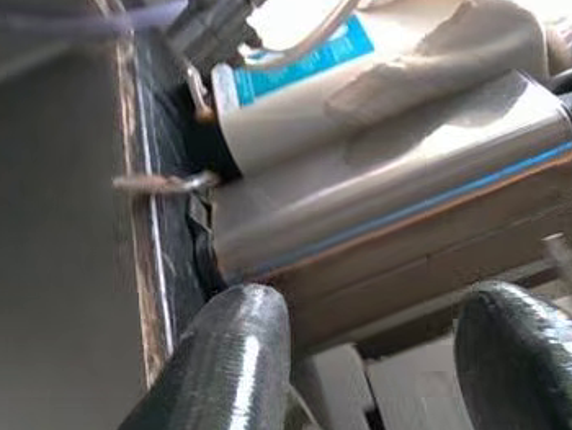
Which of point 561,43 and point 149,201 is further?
point 561,43

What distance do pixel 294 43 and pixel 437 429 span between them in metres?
0.42

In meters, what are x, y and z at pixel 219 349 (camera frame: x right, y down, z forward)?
(-0.007, 0.015, 0.074)

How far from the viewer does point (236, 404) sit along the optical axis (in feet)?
0.22

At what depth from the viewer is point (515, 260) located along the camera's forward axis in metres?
0.43

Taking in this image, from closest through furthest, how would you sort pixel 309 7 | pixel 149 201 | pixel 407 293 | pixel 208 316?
pixel 208 316
pixel 149 201
pixel 407 293
pixel 309 7

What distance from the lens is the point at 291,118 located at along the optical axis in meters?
0.46

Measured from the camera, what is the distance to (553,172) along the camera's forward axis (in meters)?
0.40

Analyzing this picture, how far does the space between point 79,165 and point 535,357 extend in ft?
1.16

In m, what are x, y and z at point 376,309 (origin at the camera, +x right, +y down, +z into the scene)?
(0.060, 0.063, 0.431)

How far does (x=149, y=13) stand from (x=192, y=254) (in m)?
0.18

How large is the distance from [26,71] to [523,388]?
0.45m

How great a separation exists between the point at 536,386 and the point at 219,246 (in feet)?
1.12

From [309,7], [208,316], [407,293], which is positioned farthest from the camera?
[309,7]

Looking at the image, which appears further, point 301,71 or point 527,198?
point 301,71

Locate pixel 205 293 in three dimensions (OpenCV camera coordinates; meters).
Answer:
(-0.046, 0.046, 0.381)

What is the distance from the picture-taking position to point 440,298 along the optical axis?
437 mm

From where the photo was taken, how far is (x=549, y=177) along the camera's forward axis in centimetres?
39.7

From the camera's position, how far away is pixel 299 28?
1.603 ft

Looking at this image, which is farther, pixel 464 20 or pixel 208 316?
pixel 464 20

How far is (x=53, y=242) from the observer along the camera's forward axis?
1.185ft

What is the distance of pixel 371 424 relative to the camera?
66.5cm

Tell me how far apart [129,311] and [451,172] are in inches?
8.02
